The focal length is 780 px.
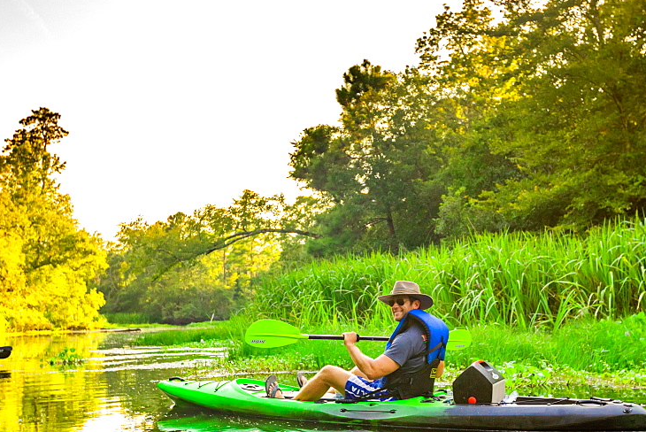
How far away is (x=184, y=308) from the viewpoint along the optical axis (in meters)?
66.9

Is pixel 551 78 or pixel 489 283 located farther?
pixel 551 78

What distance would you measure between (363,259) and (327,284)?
1089mm

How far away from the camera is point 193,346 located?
69.9 feet

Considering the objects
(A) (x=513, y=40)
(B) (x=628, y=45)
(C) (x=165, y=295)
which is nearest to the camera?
(B) (x=628, y=45)

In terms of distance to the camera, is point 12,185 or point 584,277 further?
point 12,185

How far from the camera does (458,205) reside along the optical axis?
24.5 m

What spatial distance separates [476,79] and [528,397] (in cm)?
2115

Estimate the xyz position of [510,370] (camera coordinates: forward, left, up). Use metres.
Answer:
(9.67, -2.35, -1.94)

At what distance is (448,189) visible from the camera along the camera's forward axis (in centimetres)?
2631

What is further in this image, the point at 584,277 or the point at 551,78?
the point at 551,78

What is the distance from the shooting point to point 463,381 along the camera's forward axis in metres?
6.45

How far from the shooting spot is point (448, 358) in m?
11.1

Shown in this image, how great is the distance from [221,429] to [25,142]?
43.1 meters

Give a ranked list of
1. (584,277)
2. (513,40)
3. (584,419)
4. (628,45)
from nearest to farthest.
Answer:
(584,419) → (584,277) → (628,45) → (513,40)

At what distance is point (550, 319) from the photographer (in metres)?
11.7

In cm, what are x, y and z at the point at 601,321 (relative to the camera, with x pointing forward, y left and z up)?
(1062, -386, -147)

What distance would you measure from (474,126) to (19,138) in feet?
111

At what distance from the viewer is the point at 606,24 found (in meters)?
19.3

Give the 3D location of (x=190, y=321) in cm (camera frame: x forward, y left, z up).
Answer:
(6726, 1125, -903)

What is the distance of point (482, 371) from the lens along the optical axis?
640 cm

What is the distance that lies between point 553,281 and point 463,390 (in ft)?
19.6

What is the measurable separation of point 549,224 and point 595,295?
9.33 m
